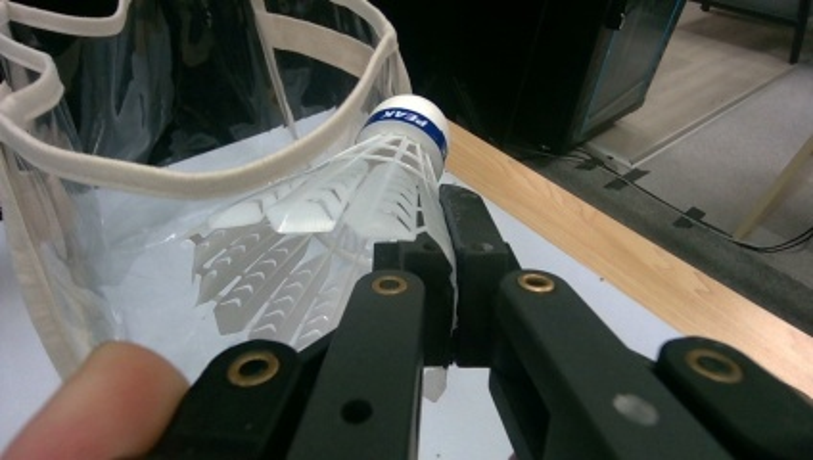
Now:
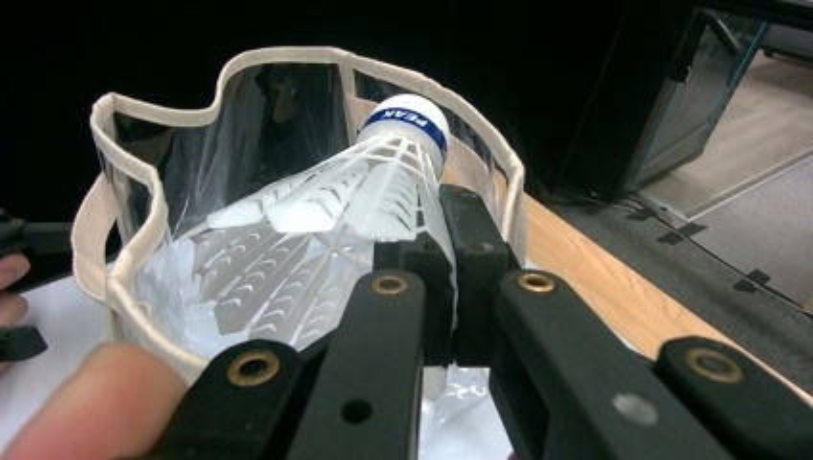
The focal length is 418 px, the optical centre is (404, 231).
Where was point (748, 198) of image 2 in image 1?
[686, 143]
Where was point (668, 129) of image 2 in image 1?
[609, 79]
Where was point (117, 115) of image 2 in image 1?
[15, 26]
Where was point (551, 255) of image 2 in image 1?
[479, 176]
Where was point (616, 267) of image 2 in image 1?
[538, 181]
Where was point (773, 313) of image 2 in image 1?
[707, 244]
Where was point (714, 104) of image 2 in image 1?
[651, 54]
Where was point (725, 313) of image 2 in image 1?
[666, 248]
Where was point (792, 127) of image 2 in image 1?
[725, 76]
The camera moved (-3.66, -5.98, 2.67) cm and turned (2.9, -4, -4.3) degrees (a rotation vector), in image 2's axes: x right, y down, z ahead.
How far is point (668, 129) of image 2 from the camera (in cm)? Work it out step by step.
Same point in image 1: (609, 79)
Lens distortion: small
Corrected for the turn = (609, 79) rotated by (-2.9, 4, 4.3) degrees = (653, 114)
Disparity in x = 653 − 668 = -15 px
Pixels from centre = 653 − 404 = 249 px
Depth = (focal length × move right − pixels from centre × move ahead) / disparity = (418 × (-3.66) − 249 × 2.67) / (-15) = (-1529.88 − 664.83) / (-15) = -2194.71 / (-15) = 146.3 cm
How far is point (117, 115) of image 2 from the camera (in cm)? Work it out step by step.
Same point in image 1: (15, 26)
Lens distortion: small
Corrected for the turn = (15, 26) rotated by (-2.9, 4, 4.3) degrees = (88, 37)
Disparity in y = 37 − 115 = -78 px
Pixels from centre = 37 − 231 = -194 px
Depth = (focal length × move down − pixels from centre × move ahead) / disparity = (418 × (-5.98) − (-194) × 2.67) / (-78) = (-2499.64 − (-517.98)) / (-78) = -1981.66 / (-78) = 25.4 cm
